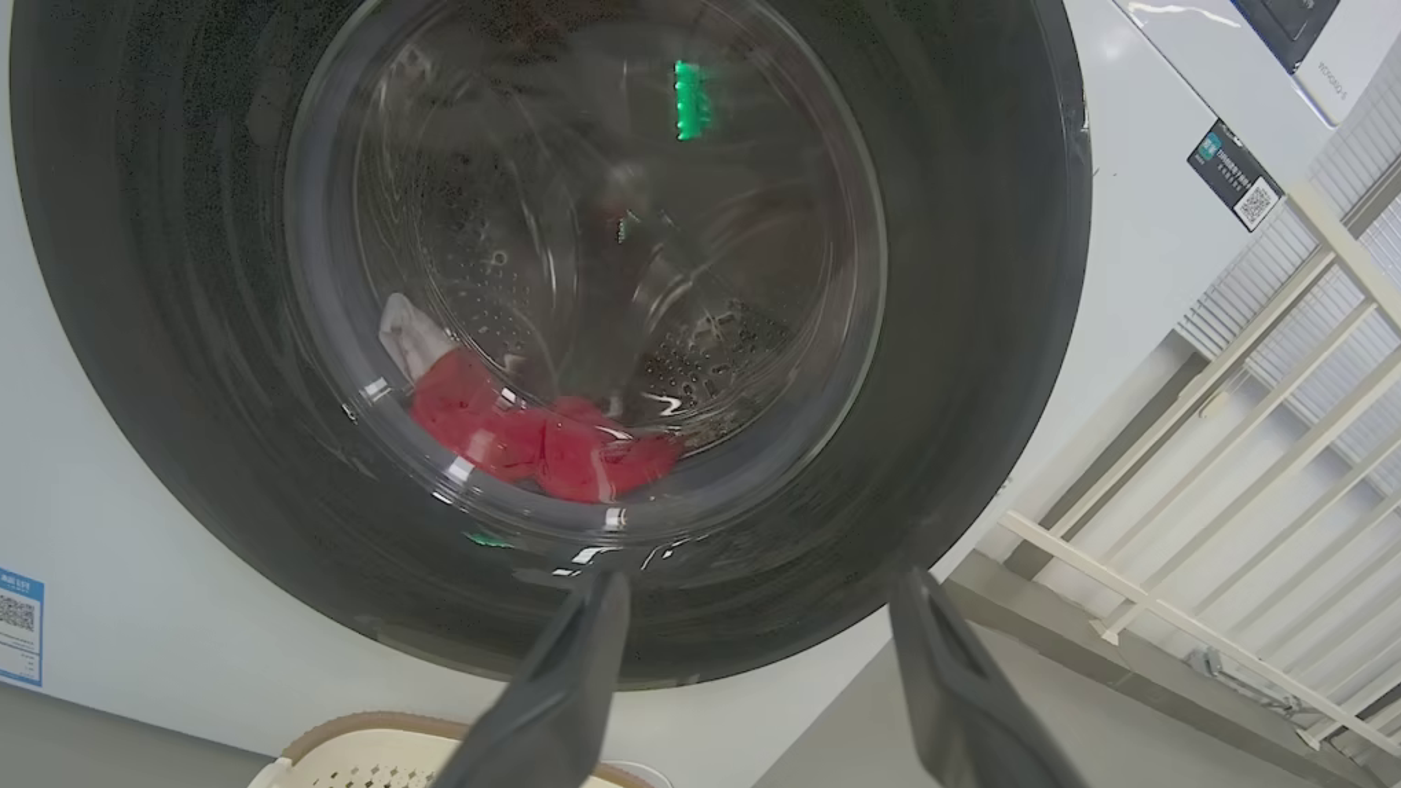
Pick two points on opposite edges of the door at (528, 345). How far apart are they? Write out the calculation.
Real size: about 45.4 cm
Endpoints: (72, 345), (1067, 345)
Size in the image = 1067 - 72 = 995 px
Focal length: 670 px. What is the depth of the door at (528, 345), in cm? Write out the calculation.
Depth = focal length * real size / size in the image = 670 * 45.4 / 995 = 30.6 cm
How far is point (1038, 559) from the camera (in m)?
1.69
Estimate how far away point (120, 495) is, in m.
0.35
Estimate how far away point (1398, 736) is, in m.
2.03
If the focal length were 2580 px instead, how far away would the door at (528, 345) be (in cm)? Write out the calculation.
Depth = focal length * real size / size in the image = 2580 * 45.4 / 995 = 117.7 cm
